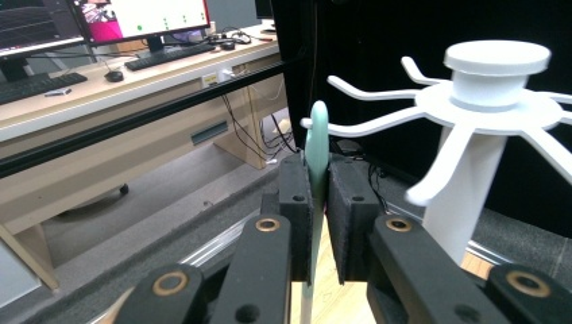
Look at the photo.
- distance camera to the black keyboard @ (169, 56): 4.6 ft.
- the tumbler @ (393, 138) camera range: Not in view.
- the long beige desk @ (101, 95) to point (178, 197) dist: 2.4 ft.
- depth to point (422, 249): 0.2 ft.
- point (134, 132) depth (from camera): 4.1 ft.
